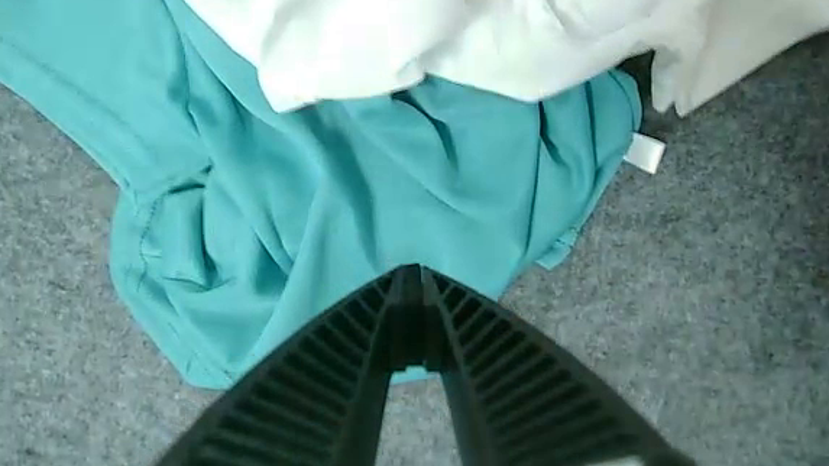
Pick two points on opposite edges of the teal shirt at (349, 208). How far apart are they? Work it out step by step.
Actual span ≈ 22.0 cm
Opposite edges: (29, 104), (527, 266)
Span in the image = √((527 - 29)² + (266 - 104)²) = 524 px
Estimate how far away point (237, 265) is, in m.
0.26
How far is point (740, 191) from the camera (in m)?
0.24
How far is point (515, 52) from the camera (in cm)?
21.9
